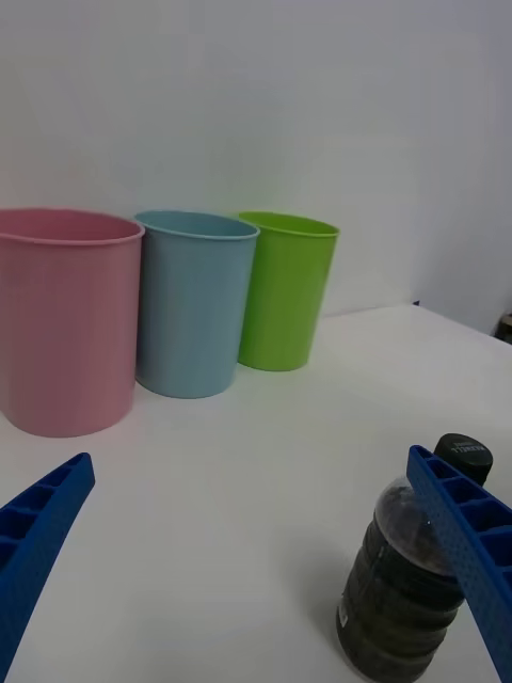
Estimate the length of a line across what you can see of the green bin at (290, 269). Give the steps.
Physical size ≈ 26.0 cm
Edges: (289, 216), (289, 369)
Apparent size = 369 - 216 = 153 px
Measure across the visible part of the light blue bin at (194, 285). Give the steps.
Physical size ≈ 26.5 cm
Edges: (183, 397), (198, 213)
Apparent size = √((198 - 183)² + (397 - 213)²) = 185 px
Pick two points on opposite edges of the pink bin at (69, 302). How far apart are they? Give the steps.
Physical size ≈ 26.6 cm
Edges: (72, 210), (72, 435)
Apparent size = 435 - 210 = 225 px
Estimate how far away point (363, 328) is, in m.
0.897
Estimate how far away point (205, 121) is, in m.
0.575
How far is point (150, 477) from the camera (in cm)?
43.1
